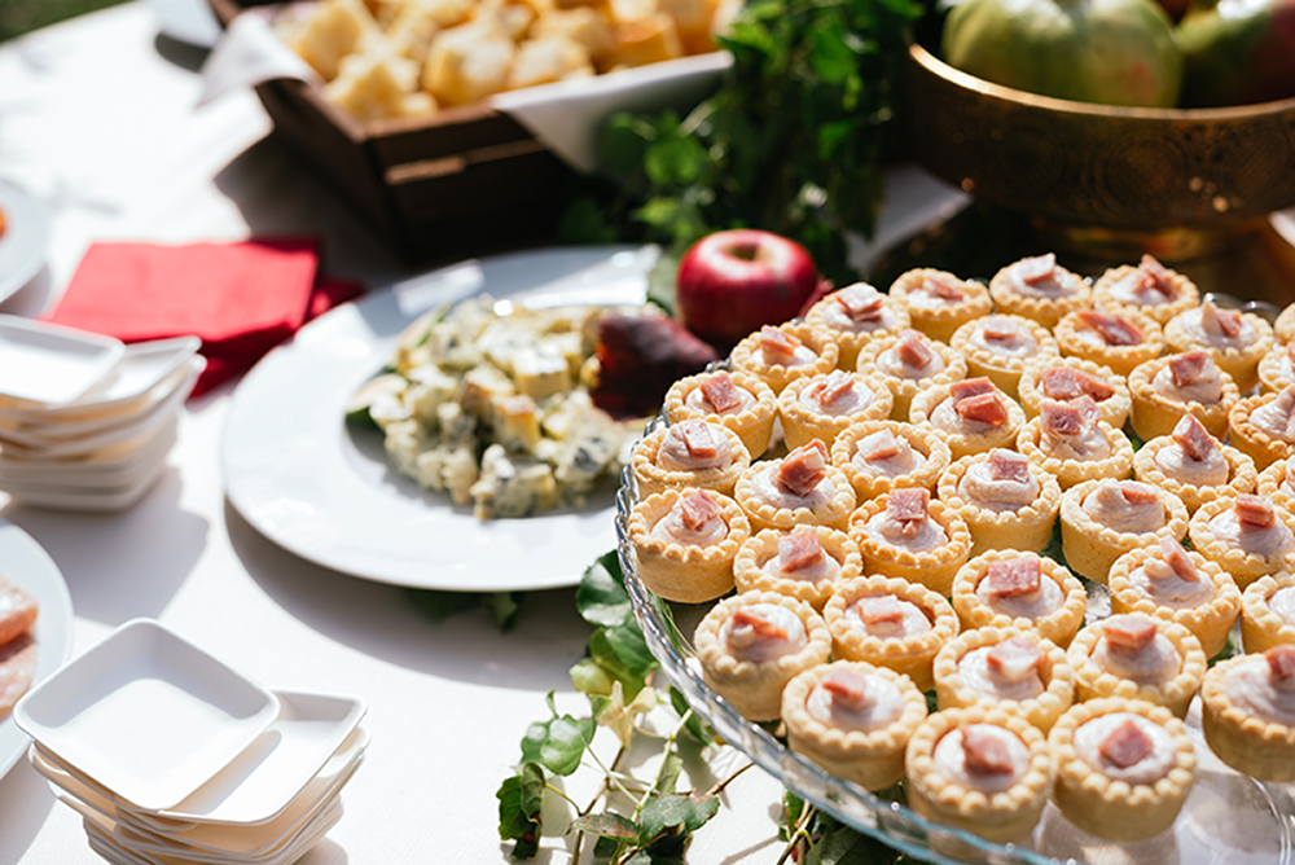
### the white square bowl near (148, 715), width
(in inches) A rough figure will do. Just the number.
3

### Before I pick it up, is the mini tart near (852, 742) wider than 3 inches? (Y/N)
N.

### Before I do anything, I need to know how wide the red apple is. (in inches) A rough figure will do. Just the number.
3

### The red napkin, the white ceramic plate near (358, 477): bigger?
white ceramic plate

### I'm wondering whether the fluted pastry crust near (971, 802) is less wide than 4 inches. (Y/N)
Y.

